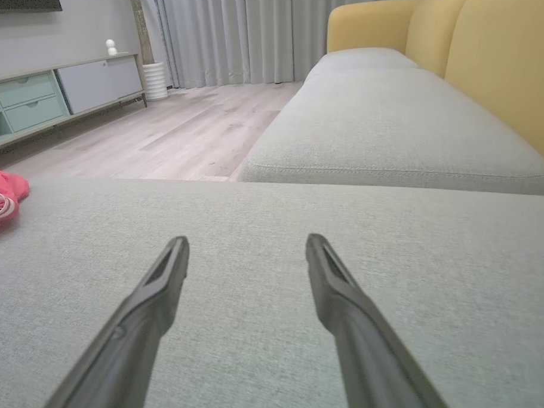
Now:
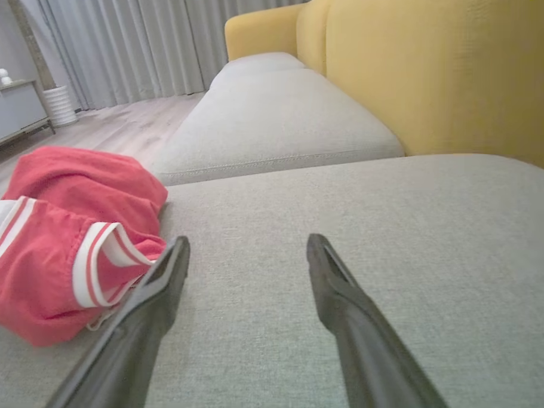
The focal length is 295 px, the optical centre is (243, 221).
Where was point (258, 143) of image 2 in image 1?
[374, 148]
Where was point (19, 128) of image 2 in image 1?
[116, 97]
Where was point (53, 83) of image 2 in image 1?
[152, 59]
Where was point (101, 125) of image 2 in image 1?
[189, 104]
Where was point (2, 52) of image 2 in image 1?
[112, 23]
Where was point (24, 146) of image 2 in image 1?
[118, 114]
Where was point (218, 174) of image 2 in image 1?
[322, 177]
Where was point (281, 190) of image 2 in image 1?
[426, 217]
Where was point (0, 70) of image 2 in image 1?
[109, 41]
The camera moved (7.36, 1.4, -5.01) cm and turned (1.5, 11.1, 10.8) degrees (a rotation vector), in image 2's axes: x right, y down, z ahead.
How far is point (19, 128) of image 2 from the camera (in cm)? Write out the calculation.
In image 1: (116, 97)
Lens distortion: small
Corrected for the turn = (116, 97) rotated by (-1.5, -11.1, -10.8) degrees = (19, 126)
Shift in y = 126 - 128 = -2 px, too small to triangulate
Depth ≈ 236.8 cm
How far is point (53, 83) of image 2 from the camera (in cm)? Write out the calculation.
In image 1: (152, 59)
Lens distortion: small
Corrected for the turn = (152, 59) rotated by (-1.5, -11.1, -10.8) degrees = (55, 81)
Shift in x = 55 - 53 = 2 px, too small to triangulate
Depth ≈ 299.8 cm
